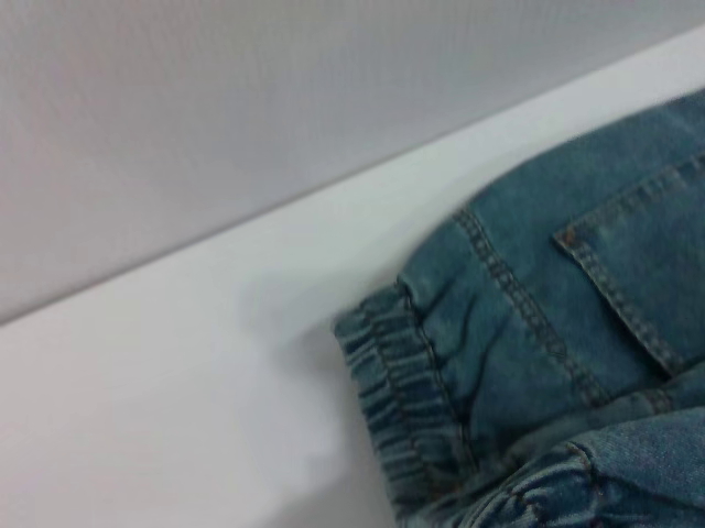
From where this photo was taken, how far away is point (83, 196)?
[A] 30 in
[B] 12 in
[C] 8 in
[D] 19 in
B
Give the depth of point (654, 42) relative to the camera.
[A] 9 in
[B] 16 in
B
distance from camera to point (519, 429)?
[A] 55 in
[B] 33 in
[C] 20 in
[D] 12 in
D
